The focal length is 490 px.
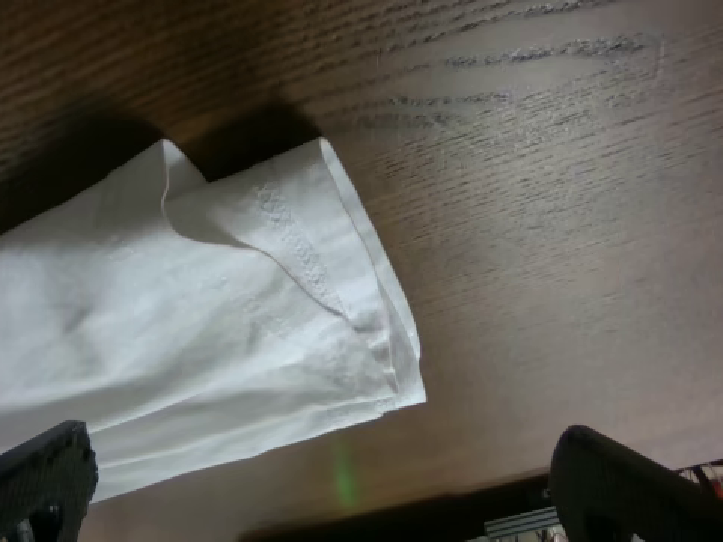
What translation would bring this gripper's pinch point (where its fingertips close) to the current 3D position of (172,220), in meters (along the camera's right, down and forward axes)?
(-0.040, -0.047, 0.026)

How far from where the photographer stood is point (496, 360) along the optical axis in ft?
0.757

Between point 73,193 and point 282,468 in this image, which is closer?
point 73,193

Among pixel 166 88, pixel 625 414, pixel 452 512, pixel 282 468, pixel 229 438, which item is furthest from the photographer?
pixel 452 512

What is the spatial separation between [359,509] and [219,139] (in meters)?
0.310

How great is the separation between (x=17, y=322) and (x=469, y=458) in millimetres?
264

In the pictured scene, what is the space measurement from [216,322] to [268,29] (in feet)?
0.294

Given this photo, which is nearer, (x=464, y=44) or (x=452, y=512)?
(x=464, y=44)

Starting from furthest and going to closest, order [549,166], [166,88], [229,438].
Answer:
1. [229,438]
2. [549,166]
3. [166,88]

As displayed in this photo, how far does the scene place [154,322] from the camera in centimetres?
14.9

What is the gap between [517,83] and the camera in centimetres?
13.0

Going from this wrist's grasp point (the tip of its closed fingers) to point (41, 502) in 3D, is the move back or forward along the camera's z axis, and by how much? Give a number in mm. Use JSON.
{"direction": "back", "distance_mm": 21}

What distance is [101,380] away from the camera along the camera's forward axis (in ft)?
0.532

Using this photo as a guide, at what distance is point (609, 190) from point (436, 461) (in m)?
0.207

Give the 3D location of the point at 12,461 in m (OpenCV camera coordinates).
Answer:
(-0.053, 0.029, 0.069)

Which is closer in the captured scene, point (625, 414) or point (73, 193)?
point (73, 193)

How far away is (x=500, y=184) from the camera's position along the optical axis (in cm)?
15.4

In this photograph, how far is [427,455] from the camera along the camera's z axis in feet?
0.977

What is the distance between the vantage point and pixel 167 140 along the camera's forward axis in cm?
12.0

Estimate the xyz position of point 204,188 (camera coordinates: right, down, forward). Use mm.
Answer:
(-41, -21, 125)

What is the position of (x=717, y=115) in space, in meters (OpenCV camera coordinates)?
(0.103, -0.045, 0.150)

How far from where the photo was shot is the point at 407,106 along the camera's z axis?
129 mm

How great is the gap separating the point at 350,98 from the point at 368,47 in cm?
1.3

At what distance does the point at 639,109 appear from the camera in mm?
143

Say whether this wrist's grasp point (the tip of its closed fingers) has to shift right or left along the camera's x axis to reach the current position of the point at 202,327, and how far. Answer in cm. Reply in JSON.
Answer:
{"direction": "left", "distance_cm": 4.4}

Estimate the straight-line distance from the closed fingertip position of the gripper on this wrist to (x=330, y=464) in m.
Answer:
0.206

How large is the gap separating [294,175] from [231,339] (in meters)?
0.068
